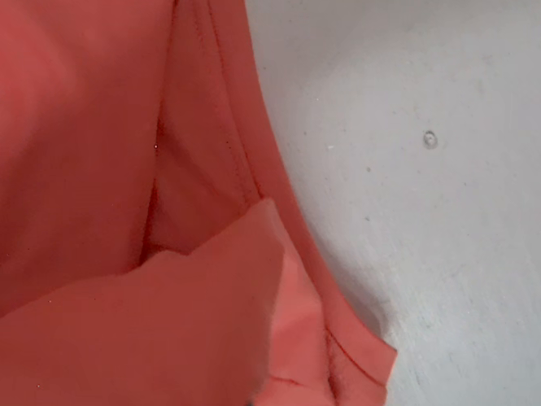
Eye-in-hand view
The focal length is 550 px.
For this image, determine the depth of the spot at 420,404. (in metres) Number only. 0.220
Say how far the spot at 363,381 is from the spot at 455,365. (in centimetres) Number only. 3.5
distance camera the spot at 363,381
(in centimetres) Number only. 20.7
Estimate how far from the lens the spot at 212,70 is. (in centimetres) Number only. 19.1
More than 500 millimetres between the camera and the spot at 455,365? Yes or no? no
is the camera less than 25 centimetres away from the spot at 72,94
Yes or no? yes
